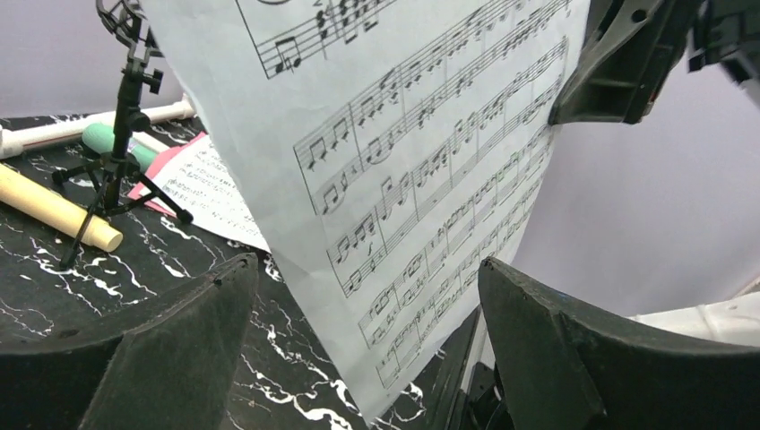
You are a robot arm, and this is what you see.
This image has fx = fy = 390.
For the fingertips, which is closer: the tripod at (117, 161) or the white music sheet at (373, 100)? Answer in a sentence. -> My pick is the white music sheet.
